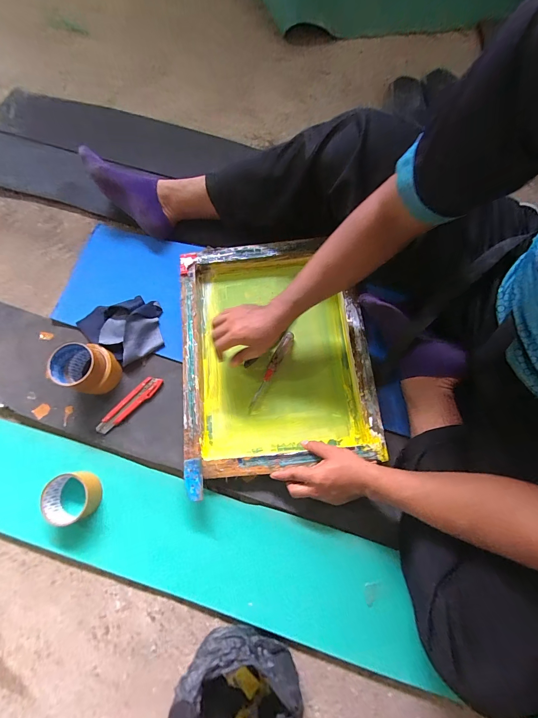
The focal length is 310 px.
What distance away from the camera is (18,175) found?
0.79m

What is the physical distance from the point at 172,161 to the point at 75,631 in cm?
97.7

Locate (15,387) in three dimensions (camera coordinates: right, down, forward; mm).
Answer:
(-520, 58, 637)

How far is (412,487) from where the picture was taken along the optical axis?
0.44 m

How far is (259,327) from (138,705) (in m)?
0.65

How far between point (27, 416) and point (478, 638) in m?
0.80

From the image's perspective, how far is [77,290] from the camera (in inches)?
26.88

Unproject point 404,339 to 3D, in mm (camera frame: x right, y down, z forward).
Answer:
(255, -37, 583)

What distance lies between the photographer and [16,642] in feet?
1.76

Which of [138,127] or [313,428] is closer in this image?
[313,428]

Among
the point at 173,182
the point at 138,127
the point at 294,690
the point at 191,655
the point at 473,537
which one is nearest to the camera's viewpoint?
the point at 473,537

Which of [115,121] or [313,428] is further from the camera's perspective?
[115,121]

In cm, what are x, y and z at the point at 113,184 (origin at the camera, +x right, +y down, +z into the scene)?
(-32.6, -36.7, 65.4)

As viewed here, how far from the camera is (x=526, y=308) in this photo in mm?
392

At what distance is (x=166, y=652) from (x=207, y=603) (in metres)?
0.11

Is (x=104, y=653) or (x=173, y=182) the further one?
(x=173, y=182)

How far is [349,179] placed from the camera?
1.651ft

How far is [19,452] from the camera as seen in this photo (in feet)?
2.01

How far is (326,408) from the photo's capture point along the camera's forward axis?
0.60 meters

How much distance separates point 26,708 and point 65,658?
0.291 feet

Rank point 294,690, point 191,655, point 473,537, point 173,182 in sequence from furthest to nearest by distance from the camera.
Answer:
point 173,182 > point 191,655 > point 294,690 > point 473,537

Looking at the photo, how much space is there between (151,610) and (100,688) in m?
0.13

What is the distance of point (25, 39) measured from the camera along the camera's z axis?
35.29 inches
